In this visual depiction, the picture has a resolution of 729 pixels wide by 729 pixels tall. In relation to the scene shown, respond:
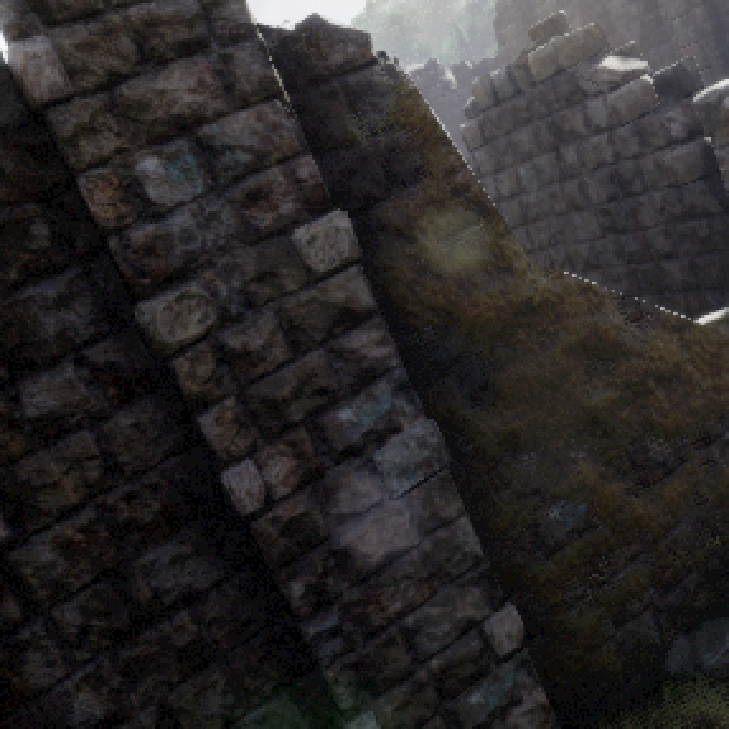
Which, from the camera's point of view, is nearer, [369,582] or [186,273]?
[186,273]

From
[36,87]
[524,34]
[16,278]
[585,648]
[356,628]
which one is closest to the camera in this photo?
[36,87]

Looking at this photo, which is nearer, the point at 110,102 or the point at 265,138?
the point at 110,102

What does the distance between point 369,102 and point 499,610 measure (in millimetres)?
3511

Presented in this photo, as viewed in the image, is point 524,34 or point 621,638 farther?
point 524,34

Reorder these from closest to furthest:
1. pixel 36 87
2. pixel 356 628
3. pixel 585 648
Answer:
pixel 36 87 < pixel 356 628 < pixel 585 648

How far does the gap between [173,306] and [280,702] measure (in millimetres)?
2619

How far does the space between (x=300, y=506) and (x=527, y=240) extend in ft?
25.2

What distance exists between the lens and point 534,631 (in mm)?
5941

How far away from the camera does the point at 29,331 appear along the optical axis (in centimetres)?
468

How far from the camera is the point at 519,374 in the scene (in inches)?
227

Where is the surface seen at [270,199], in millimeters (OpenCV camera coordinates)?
(-540, -972, 4833)

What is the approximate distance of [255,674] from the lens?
17.1ft

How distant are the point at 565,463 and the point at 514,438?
1.61ft

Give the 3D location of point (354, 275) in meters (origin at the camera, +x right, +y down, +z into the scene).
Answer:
(-0.05, -0.55, 5.04)

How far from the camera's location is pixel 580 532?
6.06 m

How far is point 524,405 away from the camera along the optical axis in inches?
228

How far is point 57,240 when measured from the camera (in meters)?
4.70

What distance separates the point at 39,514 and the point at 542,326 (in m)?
3.50

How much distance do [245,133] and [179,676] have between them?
3.28m

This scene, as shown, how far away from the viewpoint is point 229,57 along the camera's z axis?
186 inches

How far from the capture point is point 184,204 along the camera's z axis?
4.65m

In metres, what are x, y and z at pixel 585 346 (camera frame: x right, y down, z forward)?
(1.66, -0.13, 5.97)
